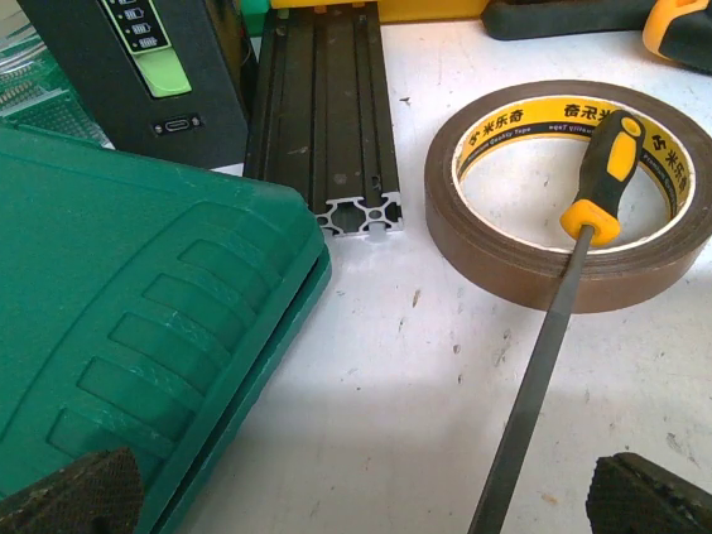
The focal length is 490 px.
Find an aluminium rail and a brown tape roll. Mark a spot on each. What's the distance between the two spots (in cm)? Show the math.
Aluminium rail: at (326, 114), depth ~ 20.8 cm
Brown tape roll: at (549, 278), depth ~ 14.7 cm
Difference in the image plane ~ 10.3 cm
Depth difference = 20.8 - 14.7 = 6.1 cm
Total distance = sqrt(difference in the image plane**2 + depth difference**2) = sqrt(10.3**2 + 6.1**2) = 12.0 cm
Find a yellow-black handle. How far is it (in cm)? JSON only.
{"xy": [604, 171], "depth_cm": 15.8}
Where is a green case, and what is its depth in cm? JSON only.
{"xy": [94, 328], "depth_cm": 12.4}
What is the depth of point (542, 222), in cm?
18.1
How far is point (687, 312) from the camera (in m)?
0.153
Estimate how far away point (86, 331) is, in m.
0.124
